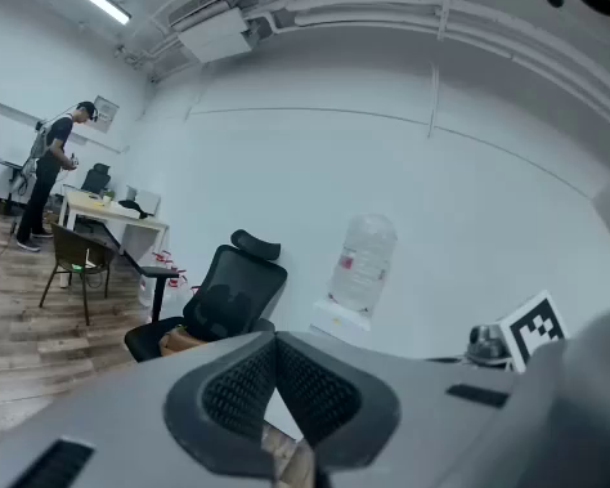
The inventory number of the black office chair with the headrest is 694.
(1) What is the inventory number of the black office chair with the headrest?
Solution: The inventory number of the black office chair is 694.
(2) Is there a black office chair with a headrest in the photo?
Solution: Yes, a black office chair with a headrest is visible.
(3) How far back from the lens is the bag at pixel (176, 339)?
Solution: 63.7 cm
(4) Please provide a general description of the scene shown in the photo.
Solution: The photo is a tilted, wide-angle view of an indoor room with white walls, a wood-look floor and exposed pipes near the ceiling. A person in dark clothing and a cap stands at the left near a light-coloured table and a brown chair, while a black office chair and a large clear plastic bottle are nearer the centre. The gripper occupies the lower part of the view, and a black-and-white square marker is visible at the right.
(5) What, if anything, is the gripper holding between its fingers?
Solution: The gripper does not appear to be holding anything.
